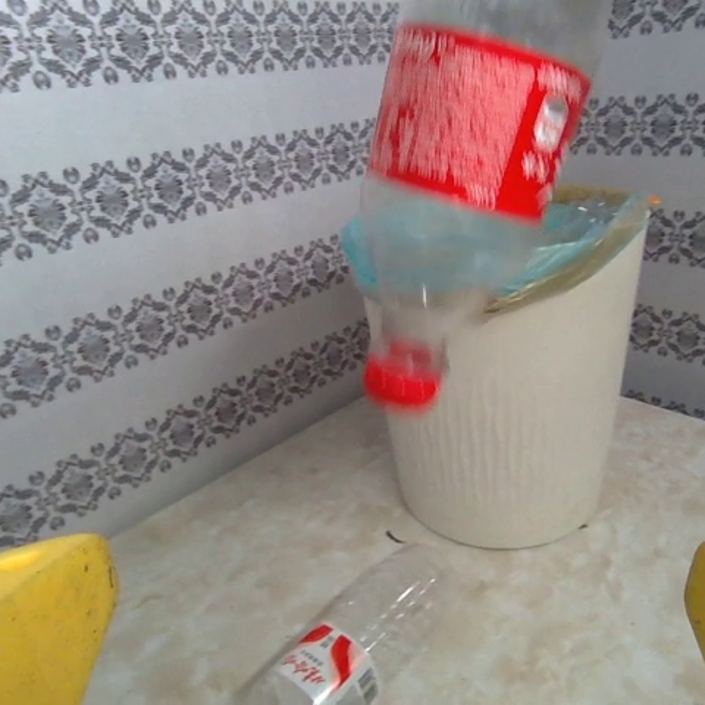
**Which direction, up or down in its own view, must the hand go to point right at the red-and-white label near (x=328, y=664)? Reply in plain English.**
Camera frame says down.

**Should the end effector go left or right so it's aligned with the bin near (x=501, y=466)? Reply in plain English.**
My answer: right.

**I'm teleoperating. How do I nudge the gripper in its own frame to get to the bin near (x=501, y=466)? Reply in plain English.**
It's 89 mm to the right, 233 mm down and 341 mm forward in the gripper's frame.

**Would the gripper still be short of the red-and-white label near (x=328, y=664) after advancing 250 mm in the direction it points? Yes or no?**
No.

